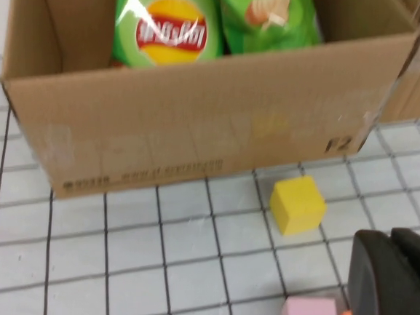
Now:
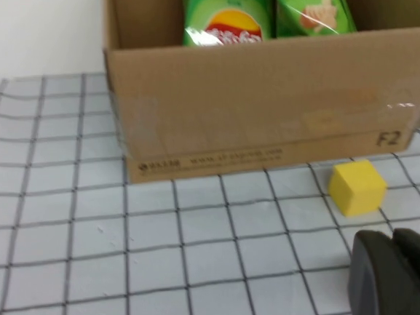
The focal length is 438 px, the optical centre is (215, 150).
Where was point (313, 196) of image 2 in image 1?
[252, 211]
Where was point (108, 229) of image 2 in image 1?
[29, 256]
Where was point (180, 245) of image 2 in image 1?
[105, 274]
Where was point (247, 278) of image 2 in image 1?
[172, 313]
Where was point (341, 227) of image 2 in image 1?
[276, 249]
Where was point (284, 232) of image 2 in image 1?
[217, 256]
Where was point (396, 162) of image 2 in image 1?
[344, 169]
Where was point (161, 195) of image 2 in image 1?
[91, 212]
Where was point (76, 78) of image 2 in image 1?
hidden
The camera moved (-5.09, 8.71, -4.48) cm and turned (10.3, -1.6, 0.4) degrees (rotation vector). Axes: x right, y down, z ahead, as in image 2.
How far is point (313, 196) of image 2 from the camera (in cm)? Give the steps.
Same point in image 1: (252, 211)
Lens distortion: small
With the camera's turn undone = (252, 211) rotated by (-10.3, 1.6, -0.4) degrees = (267, 294)
Shift in y = 294 - 196 = 98 px
Pixels from centre = 294 - 150 = 144 px
Depth = (focal length * move down - pixels from centre * move ahead) / shift = (438 * 8.71 - 144 * (-4.48)) / 98 = (3814.98 - (-645.12)) / 98 = 4460.1 / 98 = 45.5 cm
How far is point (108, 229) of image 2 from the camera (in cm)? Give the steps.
Same point in image 1: (29, 256)
Lens distortion: small
With the camera's turn undone = (29, 256) rotated by (-10.3, 1.6, -0.4) degrees = (33, 344)
Shift in y = 344 - 229 = 115 px
Pixels from centre = 344 - 150 = 194 px
Depth = (focal length * move down - pixels from centre * move ahead) / shift = (438 * 8.71 - 194 * (-4.48)) / 115 = (3814.98 - (-869.12)) / 115 = 4684.1 / 115 = 40.7 cm
